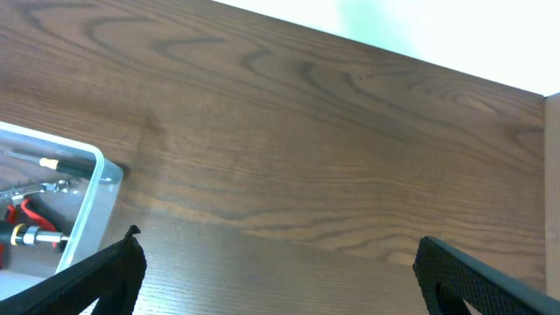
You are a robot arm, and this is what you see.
How much more forward travel do the fingers need to be level with the container @ <96, 189>?
[a] 19 centimeters
[b] 36 centimeters
=> a
Relative to my gripper, is the container @ <96, 189> on the left or the right?
[a] right
[b] left
=> b
